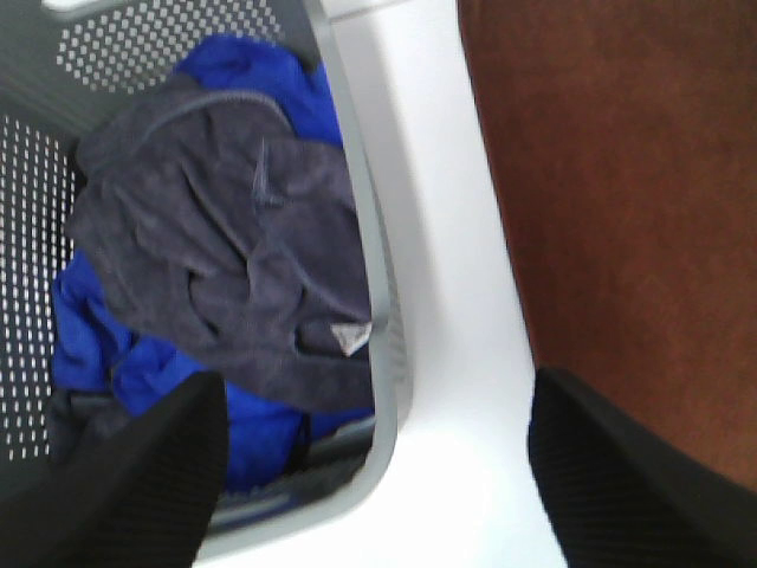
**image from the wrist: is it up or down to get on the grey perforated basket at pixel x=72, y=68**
up

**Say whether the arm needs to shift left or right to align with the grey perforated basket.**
left

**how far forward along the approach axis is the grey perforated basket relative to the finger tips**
382 mm

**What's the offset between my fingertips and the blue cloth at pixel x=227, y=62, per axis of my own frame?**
113 mm to the left; 53 mm up; 393 mm forward

